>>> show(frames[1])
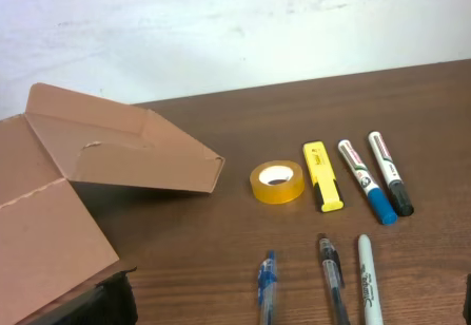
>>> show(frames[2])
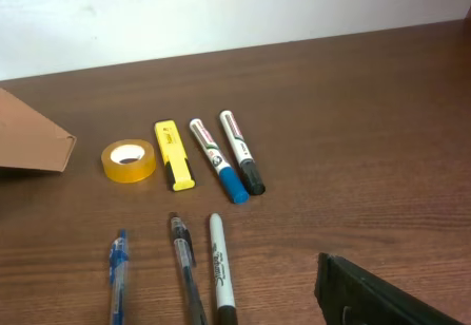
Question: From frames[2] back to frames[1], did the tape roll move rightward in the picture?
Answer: yes

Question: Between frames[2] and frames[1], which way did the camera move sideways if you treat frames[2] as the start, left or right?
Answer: left

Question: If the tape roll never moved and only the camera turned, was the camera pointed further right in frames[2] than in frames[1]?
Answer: yes

